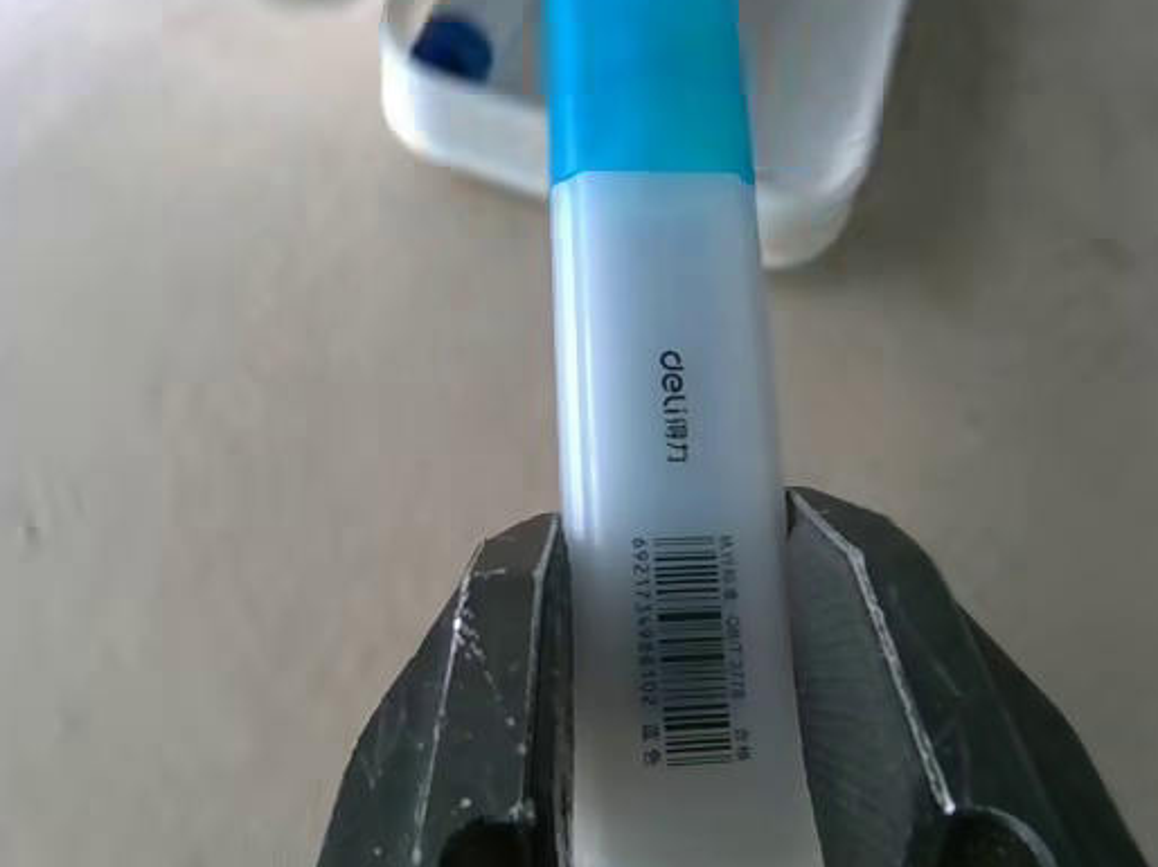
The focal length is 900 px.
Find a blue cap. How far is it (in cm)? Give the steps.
Pixel: (643, 23)
Opposite edges: (548, 67), (739, 65)
Size in the image = √((739 − 548)² + (67 − 65)²) = 191 px
True size ≈ 2.4 cm
Depth = focal length × true size / size in the image = 900 × 2.4 / 191 = 11.3 cm
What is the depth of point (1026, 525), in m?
0.135
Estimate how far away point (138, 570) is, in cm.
11.9
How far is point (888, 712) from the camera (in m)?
0.065
